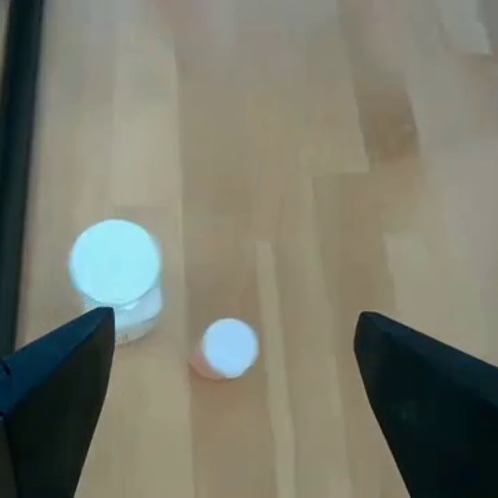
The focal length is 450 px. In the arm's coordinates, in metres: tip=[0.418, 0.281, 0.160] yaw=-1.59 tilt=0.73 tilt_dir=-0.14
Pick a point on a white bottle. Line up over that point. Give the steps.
White bottle: at (114, 255)
Spot straight below the gripper: (184, 388)
Offset right in the image ≈ -0.038 m
Offset up in the image ≈ 0.048 m
Image right, in the arm's axes = (cos(yaw), sin(yaw)) = (cos(-1.59), sin(-1.59)) = (-0.019, -1.000)
Image up, in the arm's axes = (-sin(yaw), cos(yaw)) = (1.000, -0.019)
Move = offset right × image right + offset up × image up = -0.038 × (-0.019, -1.000) + 0.048 × (1.000, -0.019) = (0.049, 0.037) m
Goal = tip + move = (0.418, 0.281) + (0.049, 0.037) = (0.467, 0.318) m
Distance to move = √(0.049² + 0.037²) = 0.061 m
Lined up before the move (within 0.02 m)? 0.061 ≥ 0.02, so no
